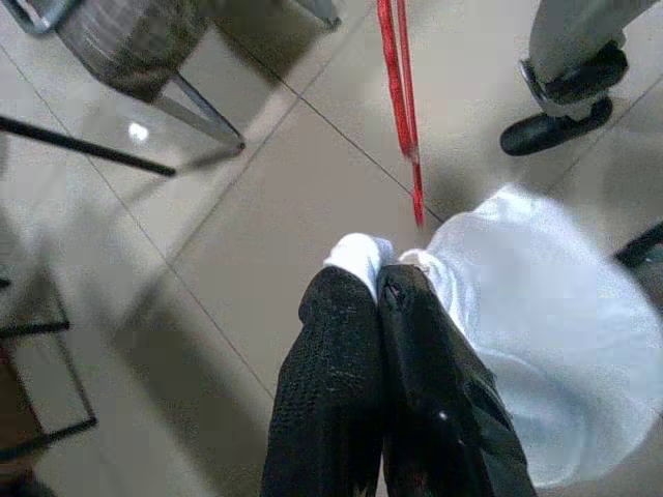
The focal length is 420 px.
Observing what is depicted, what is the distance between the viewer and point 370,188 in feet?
2.959

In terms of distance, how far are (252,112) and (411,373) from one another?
104.8 cm

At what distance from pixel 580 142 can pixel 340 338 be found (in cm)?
83.7

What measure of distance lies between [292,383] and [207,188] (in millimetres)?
1063

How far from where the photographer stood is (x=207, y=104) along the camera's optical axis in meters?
1.065

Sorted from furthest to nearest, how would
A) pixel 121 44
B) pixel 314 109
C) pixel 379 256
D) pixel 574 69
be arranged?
1. pixel 314 109
2. pixel 121 44
3. pixel 574 69
4. pixel 379 256

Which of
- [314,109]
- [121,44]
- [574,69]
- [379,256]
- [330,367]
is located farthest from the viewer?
[314,109]

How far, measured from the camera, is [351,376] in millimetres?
60

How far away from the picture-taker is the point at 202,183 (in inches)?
42.05

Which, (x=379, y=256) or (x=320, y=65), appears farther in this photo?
(x=320, y=65)

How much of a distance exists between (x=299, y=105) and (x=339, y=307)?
974mm

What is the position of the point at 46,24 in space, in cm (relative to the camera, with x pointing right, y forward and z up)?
(-48.4, 70.0, 37.5)

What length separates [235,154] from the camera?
3.403 feet

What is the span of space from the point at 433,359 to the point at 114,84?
792mm

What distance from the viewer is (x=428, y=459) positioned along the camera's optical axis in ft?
0.179

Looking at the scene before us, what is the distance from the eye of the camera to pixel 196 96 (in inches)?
42.08

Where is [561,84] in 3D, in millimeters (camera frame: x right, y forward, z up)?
(263, 492, 193)

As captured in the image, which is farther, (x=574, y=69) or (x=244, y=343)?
(x=244, y=343)

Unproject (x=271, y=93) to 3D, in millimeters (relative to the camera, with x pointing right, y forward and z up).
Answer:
(-155, 1006, 371)

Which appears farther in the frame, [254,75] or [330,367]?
[254,75]

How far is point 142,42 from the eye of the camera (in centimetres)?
68.0

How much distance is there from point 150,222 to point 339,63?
63.3 cm

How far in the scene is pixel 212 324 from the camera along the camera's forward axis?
1028 millimetres
